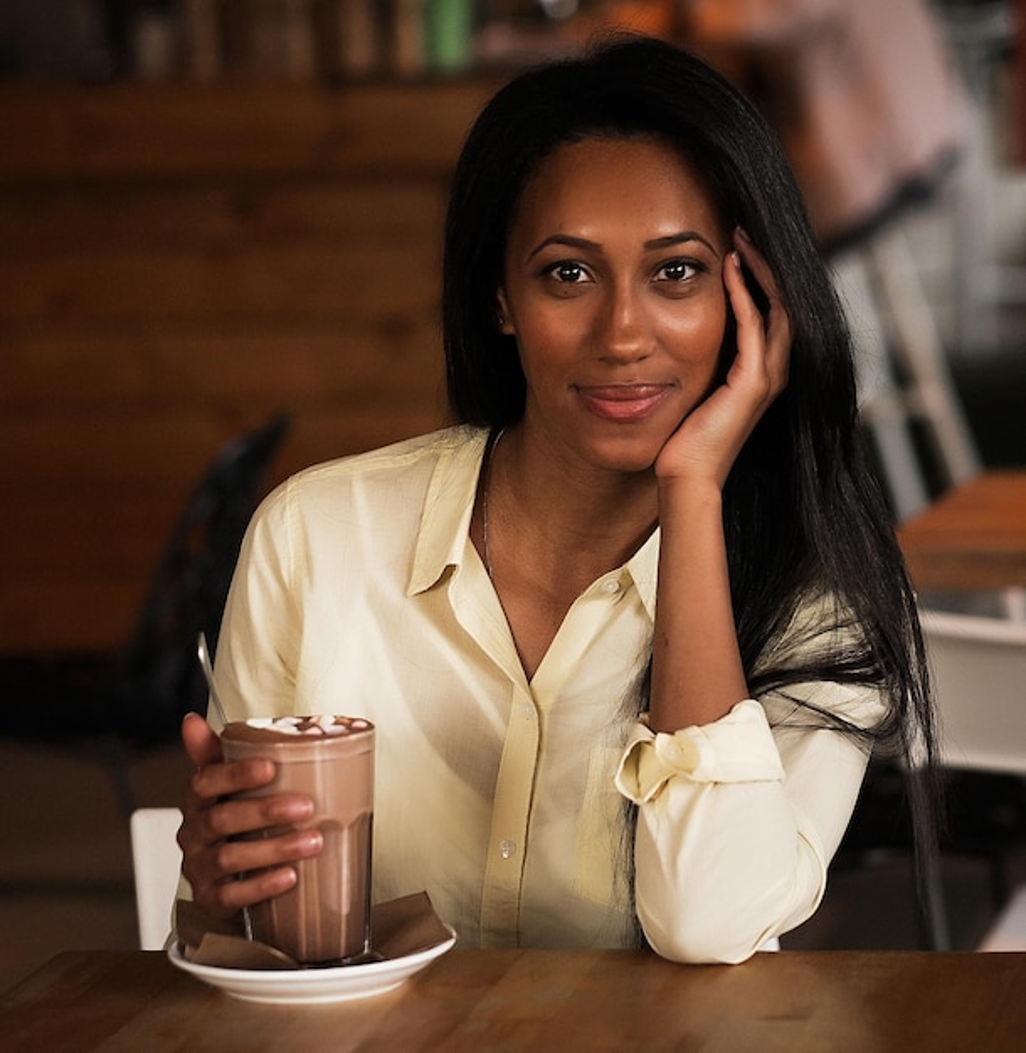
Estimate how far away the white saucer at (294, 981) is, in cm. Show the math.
Edge pixels: (167, 959), (450, 950)
True span across the view ≈ 14.5 cm
Span in the image = √((450 - 167)² + (959 - 950)²) = 283 px
Focal length ≈ 3350 px
Depth = focal length · true span / span in the image = 3350 · 14.5 / 283 = 171.6 cm
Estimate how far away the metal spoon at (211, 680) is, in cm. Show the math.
Edge pixels: (198, 634), (223, 727)
True span across the view ≈ 5.4 cm
Span in the image = √((223 - 198)² + (727 - 634)²) = 96 px
Depth = focal length · true span / span in the image = 3350 · 5.4 / 96 = 188.4 cm
